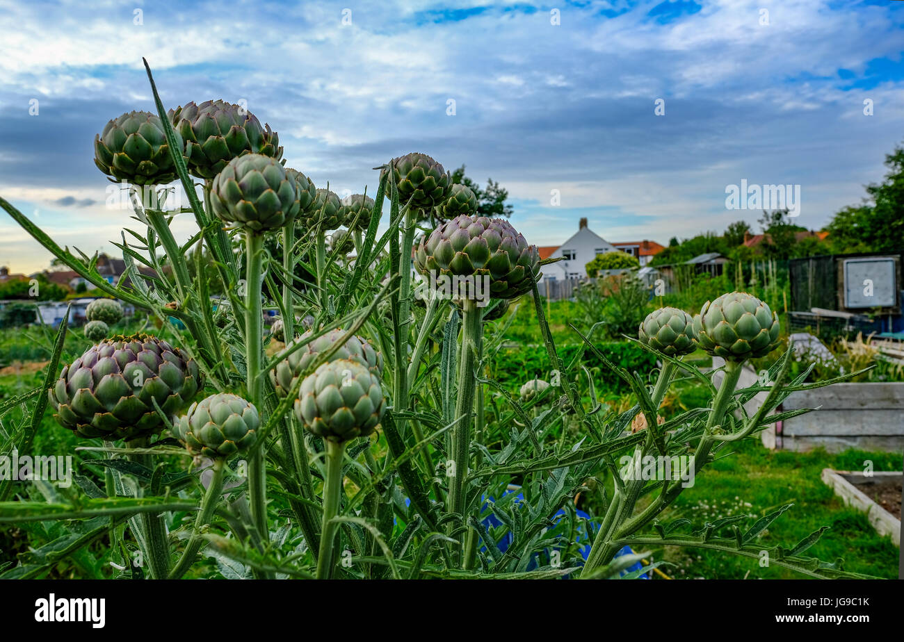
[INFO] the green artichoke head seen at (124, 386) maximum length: 13.6cm
